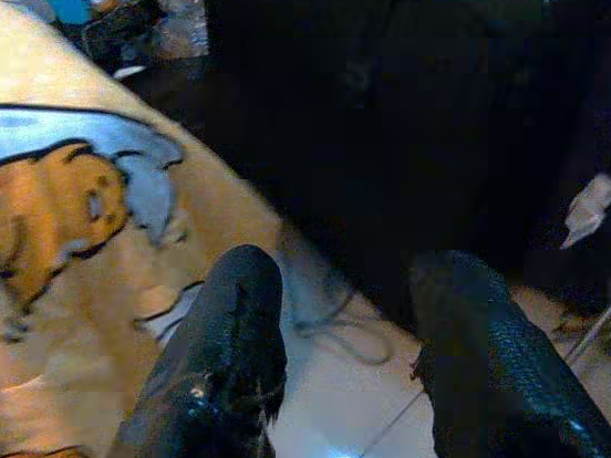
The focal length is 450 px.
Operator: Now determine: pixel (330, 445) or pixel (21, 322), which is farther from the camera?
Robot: Pixel (330, 445)
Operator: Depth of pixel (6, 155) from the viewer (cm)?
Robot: 34.6cm
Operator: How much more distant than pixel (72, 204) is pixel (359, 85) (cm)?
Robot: 34.2cm
